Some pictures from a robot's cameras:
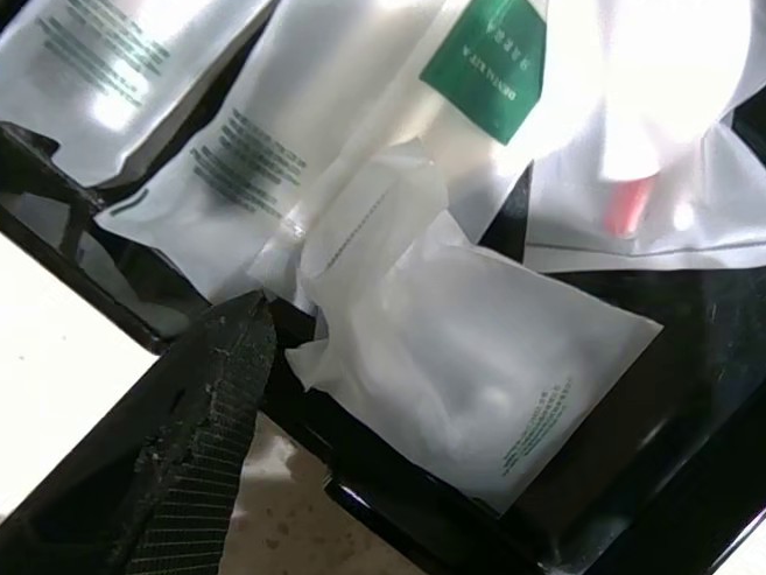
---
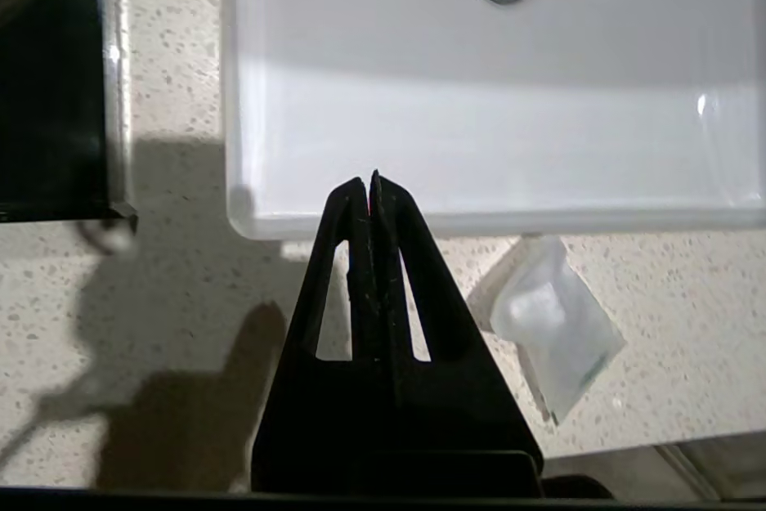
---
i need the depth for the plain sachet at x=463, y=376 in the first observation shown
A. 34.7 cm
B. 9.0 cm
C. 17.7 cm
C.
